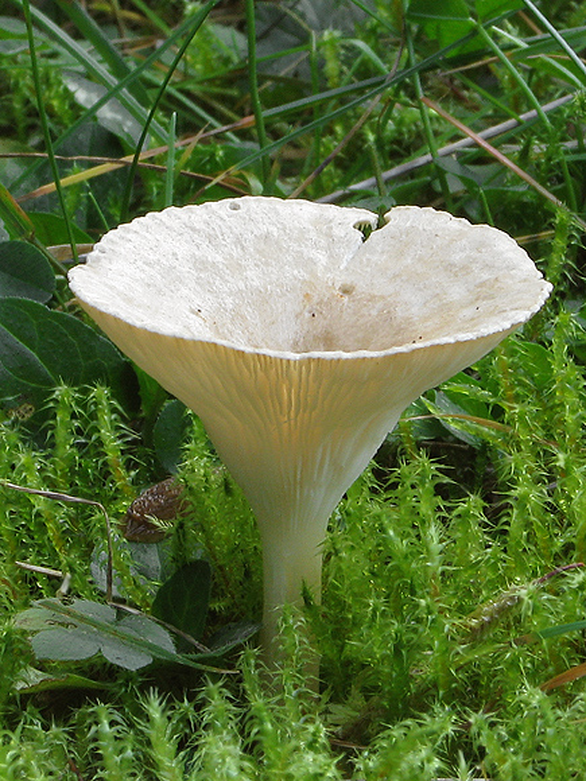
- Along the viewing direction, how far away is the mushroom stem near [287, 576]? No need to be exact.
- 17cm
